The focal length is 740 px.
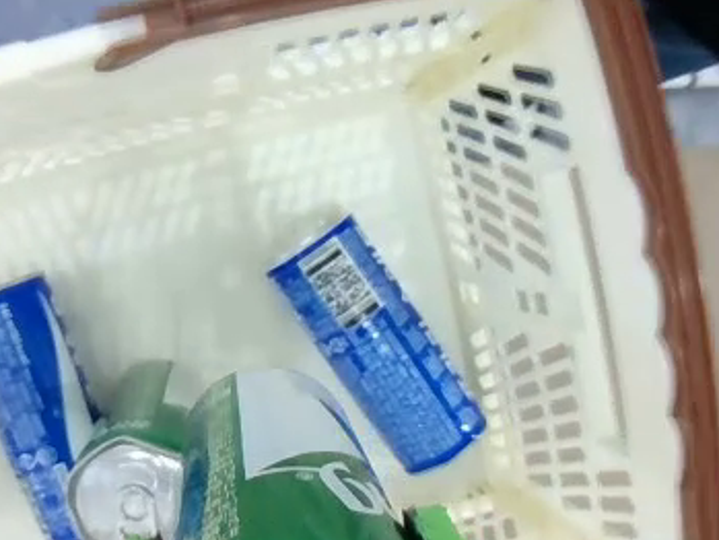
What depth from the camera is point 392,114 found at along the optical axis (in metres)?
0.396

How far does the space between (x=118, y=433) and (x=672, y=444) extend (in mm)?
199

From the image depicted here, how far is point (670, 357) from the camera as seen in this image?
226 mm

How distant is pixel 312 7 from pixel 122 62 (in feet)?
0.182

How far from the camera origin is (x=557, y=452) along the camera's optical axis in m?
0.327

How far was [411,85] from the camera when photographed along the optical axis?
1.262 feet

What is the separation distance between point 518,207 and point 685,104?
0.716 feet

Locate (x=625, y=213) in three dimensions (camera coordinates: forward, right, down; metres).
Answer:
(0.232, 0.086, -0.019)

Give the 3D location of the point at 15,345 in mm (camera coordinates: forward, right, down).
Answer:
(320, -160, 33)

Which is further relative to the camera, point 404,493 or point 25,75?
point 404,493

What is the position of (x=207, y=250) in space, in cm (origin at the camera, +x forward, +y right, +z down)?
(37.8, -7.8, -1.1)

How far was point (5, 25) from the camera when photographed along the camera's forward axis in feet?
3.946

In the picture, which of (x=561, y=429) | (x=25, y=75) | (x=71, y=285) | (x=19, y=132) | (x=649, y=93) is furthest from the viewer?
(x=71, y=285)

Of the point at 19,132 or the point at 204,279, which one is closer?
the point at 19,132

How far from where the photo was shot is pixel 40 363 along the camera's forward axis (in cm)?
32.6

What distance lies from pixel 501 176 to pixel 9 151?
0.207m

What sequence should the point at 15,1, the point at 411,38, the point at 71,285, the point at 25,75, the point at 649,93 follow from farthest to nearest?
the point at 15,1
the point at 71,285
the point at 411,38
the point at 649,93
the point at 25,75

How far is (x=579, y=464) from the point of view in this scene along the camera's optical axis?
0.304 meters

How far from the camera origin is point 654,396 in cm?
23.6

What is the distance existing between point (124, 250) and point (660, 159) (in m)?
0.263

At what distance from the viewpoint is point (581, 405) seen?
293 millimetres

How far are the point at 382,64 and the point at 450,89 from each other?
0.040 m

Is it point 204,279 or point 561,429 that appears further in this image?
point 204,279
